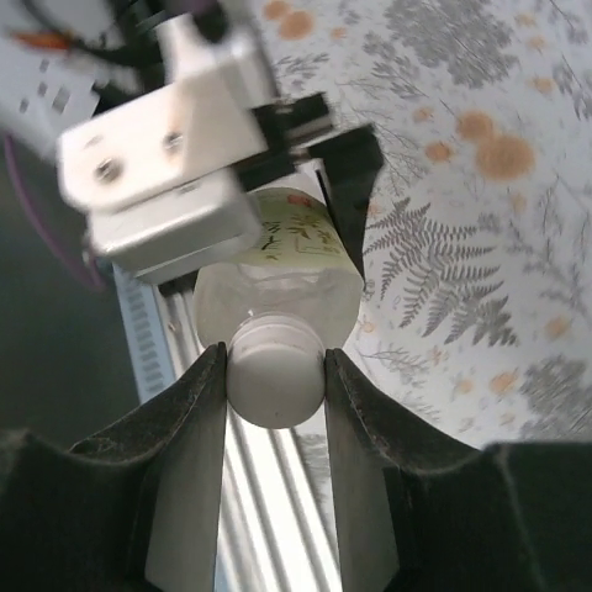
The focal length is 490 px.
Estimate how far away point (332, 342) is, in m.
0.19
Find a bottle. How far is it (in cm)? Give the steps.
Pixel: (283, 301)
Endpoints: (202, 342), (356, 270)
Span in pixels = sqrt((356 - 202)^2 + (342 - 270)^2) = 170 px
Physical span: about 6.6 cm
Distance from the camera = focal length * physical span / span in pixels = 490 * 6.6 / 170 = 19.0 cm
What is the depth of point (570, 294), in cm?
36.8
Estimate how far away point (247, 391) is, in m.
0.10
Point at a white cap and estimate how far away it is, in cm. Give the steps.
Pixel: (276, 352)
Endpoints: (227, 371), (323, 371)
Span in pixels = 323 - 227 = 96 px
Physical span: about 2.6 cm
Distance from the camera = focal length * physical span / span in pixels = 490 * 2.6 / 96 = 13.3 cm
